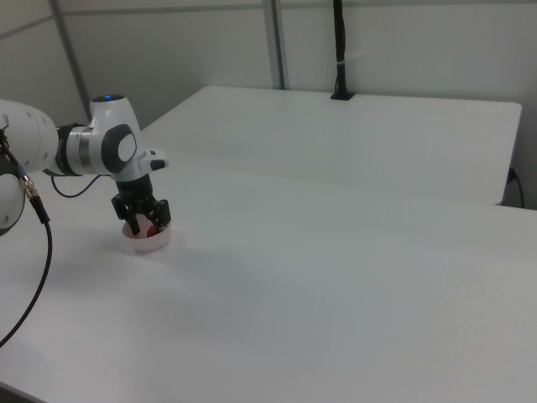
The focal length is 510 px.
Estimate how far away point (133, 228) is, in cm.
123.8
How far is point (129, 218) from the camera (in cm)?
121.7
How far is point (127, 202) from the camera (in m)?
1.191
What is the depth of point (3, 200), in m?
0.612
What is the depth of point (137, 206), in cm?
118.5
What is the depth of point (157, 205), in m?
1.157
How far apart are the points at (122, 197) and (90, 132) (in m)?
0.206
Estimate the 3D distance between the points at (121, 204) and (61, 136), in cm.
26.2
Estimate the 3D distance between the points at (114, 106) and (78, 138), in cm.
10.0
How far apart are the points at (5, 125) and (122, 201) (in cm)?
52.5
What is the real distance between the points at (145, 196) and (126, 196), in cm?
4.2
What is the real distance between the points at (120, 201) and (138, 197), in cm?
8.7
